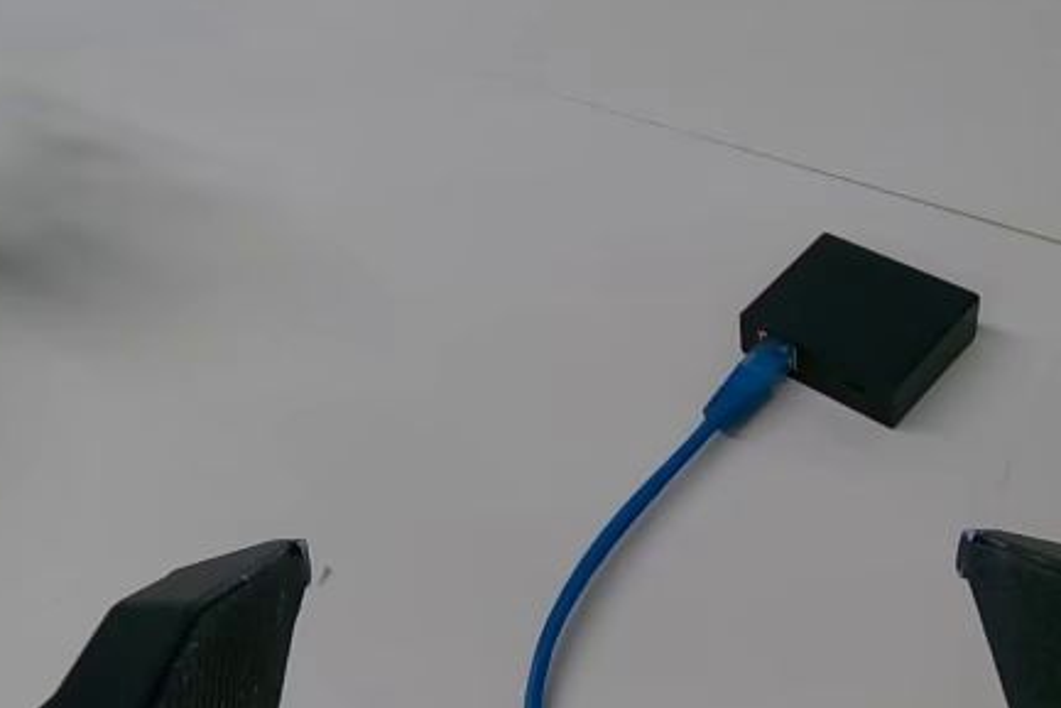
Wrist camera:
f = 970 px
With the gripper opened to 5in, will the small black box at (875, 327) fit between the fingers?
Yep
